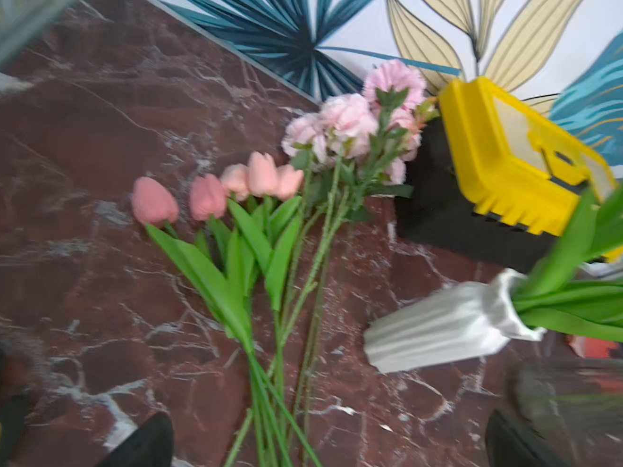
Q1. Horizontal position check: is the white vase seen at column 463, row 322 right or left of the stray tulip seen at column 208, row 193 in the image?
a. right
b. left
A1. a

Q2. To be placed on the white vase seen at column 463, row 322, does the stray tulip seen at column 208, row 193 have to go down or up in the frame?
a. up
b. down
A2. b

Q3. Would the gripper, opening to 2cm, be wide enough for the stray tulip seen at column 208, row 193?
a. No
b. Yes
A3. a

